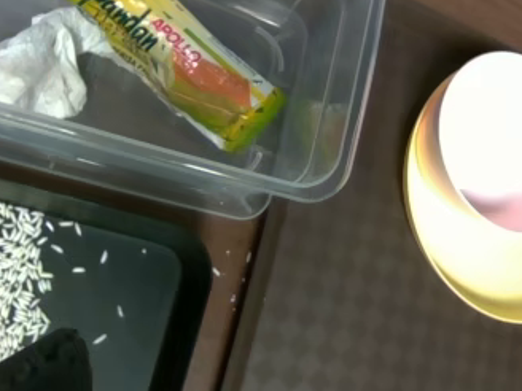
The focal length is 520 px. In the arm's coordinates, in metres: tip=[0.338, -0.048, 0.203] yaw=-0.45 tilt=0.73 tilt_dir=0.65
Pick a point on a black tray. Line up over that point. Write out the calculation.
Black tray: pixel (151, 280)
Spot straight below the gripper: (161, 293)
Error right in the picture ≈ -0.006 m
Error up in the picture ≈ 0.007 m
Picture right, in the arm's axes = (cos(yaw), sin(yaw)) = (cos(-0.45), sin(-0.45)) = (0.900, -0.435)
Picture up, in the arm's axes = (-sin(yaw), cos(yaw)) = (0.435, 0.900)
Move = error right × picture right + error up × picture up = -0.006 × (0.900, -0.435) + 0.007 × (0.435, 0.900) = (-0.002, 0.009) m
New position = tip + move = (0.338, -0.048) + (-0.002, 0.009) = (0.336, -0.039) m
Distance to move = √((-0.002)² + 0.009²) = 0.009 m
Already lined up (within 0.02 m)? 0.009 < 0.02, so yes
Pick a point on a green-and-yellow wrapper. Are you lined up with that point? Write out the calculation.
Green-and-yellow wrapper: pixel (204, 81)
Spot straight below the gripper: (161, 293)
Error right in the picture ≈ 0.015 m
Error up in the picture ≈ 0.119 m
Picture right, in the arm's axes = (cos(yaw), sin(yaw)) = (cos(-0.45), sin(-0.45)) = (0.900, -0.435)
Picture up, in the arm's axes = (-sin(yaw), cos(yaw)) = (0.435, 0.900)
Move = error right × picture right + error up × picture up = 0.015 × (0.900, -0.435) + 0.119 × (0.435, 0.900) = (0.065, 0.101) m
New position = tip + move = (0.338, -0.048) + (0.065, 0.101) = (0.403, 0.053) m
Distance to move = √(0.065² + 0.101²) = 0.120 m
Lined up (within 0.02 m)? 0.120 ≥ 0.02, so no
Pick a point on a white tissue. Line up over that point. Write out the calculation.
White tissue: pixel (27, 77)
Spot straight below the gripper: (161, 293)
Error right in the picture ≈ -0.073 m
Error up in the picture ≈ 0.103 m
Picture right, in the arm's axes = (cos(yaw), sin(yaw)) = (cos(-0.45), sin(-0.45)) = (0.900, -0.435)
Picture up, in the arm's axes = (-sin(yaw), cos(yaw)) = (0.435, 0.900)
Move = error right × picture right + error up × picture up = -0.073 × (0.900, -0.435) + 0.103 × (0.435, 0.900) = (-0.021, 0.124) m
New position = tip + move = (0.338, -0.048) + (-0.021, 0.124) = (0.317, 0.076) m
Distance to move = √((-0.021)² + 0.124²) = 0.126 m
Already lined up (within 0.02 m)? 0.126 ≥ 0.02, so no
